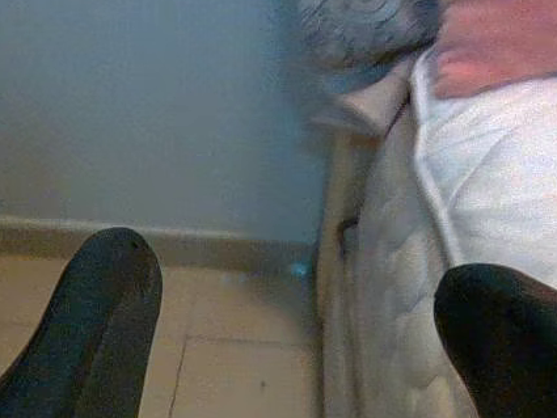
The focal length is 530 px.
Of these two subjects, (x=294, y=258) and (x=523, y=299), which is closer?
(x=523, y=299)

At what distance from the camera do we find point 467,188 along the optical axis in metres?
0.395

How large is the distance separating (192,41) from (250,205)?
0.973 feet

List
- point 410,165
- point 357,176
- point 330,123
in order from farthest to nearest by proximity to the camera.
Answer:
point 357,176 > point 330,123 > point 410,165

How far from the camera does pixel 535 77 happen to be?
44.1 centimetres

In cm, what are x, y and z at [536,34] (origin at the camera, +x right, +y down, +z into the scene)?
(19.8, -13.4, 42.2)

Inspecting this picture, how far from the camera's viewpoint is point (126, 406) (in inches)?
3.02

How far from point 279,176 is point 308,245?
0.162m

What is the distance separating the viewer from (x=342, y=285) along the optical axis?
74.0 cm

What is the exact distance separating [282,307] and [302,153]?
288 mm

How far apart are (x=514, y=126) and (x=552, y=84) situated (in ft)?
0.189

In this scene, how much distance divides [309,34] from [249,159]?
346 mm

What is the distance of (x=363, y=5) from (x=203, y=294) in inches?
24.56

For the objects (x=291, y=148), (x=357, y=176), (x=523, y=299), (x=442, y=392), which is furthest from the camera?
(x=291, y=148)

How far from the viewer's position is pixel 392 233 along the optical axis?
0.504 meters

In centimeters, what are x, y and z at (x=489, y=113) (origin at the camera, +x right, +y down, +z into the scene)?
(16.6, -7.5, 43.0)

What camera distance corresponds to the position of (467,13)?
0.436m

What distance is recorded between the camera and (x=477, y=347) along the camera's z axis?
0.298 ft

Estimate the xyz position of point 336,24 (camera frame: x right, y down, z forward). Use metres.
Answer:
(0.058, -0.185, 0.547)

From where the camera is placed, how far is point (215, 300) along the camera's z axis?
38.57 inches

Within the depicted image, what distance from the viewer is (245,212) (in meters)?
0.952

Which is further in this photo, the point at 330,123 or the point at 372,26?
the point at 330,123
